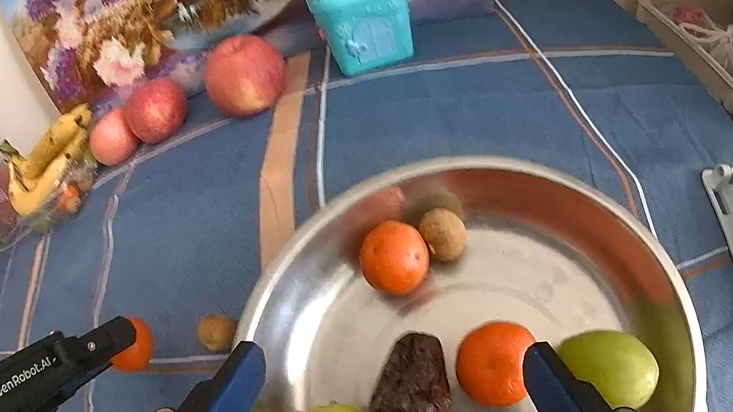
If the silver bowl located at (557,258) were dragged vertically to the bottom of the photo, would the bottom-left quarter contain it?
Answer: no
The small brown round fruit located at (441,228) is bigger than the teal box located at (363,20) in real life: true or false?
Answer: false
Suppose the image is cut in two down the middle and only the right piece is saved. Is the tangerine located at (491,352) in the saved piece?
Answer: yes
